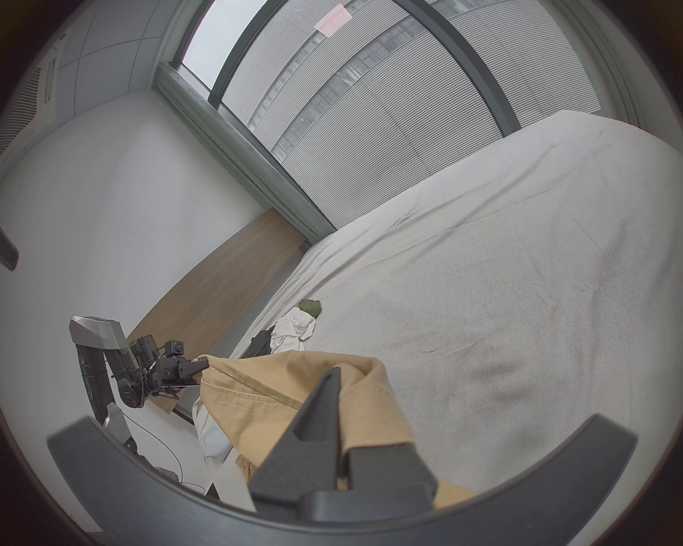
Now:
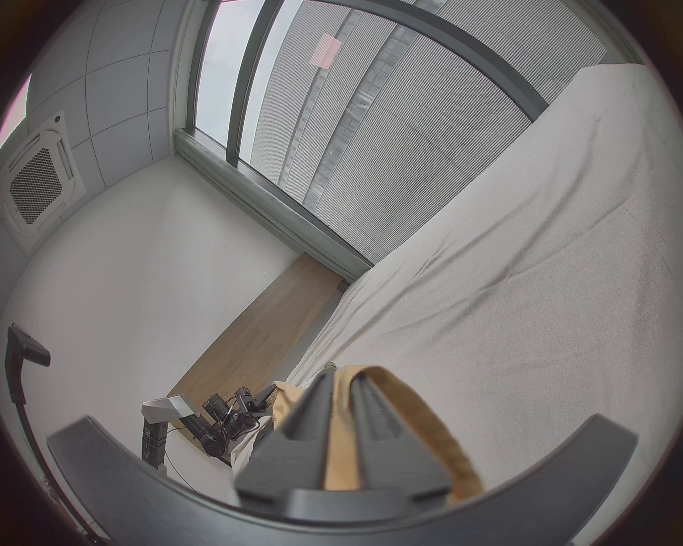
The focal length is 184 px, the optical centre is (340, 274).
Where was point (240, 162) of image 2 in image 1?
[222, 107]
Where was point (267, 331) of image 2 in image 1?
[230, 279]
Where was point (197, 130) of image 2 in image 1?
[183, 66]
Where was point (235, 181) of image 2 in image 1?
[215, 124]
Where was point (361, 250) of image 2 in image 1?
[327, 214]
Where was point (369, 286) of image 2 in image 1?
[337, 243]
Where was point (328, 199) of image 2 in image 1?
[307, 160]
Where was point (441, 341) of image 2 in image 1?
[418, 260]
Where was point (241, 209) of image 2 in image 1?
[212, 154]
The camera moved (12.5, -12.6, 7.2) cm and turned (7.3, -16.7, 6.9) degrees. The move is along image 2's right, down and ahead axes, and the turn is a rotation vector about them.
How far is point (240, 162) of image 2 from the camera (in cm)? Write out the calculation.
Same point in image 1: (222, 107)
Lens distortion: too large to triangulate
Estimated depth ≈ 141.1 cm
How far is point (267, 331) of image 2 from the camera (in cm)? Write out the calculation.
Same point in image 1: (230, 279)
Lens distortion: too large to triangulate
Estimated depth ≈ 108.8 cm
